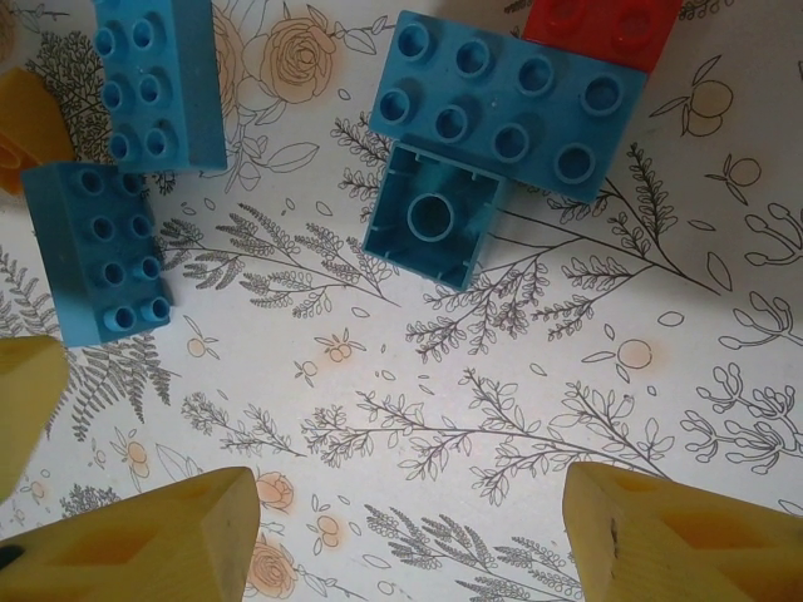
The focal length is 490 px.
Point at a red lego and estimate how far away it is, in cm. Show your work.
Pixel: (622, 31)
Edges: (523, 36), (668, 36)
Size in pixels = 668 - 523 = 145 px
Actual size ≈ 3.2 cm
Depth = focal length × actual size / size in pixels = 490 × 3.2 / 145 = 10.8 cm
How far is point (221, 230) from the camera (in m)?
0.18
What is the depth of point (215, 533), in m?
0.07
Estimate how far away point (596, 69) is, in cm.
11.2
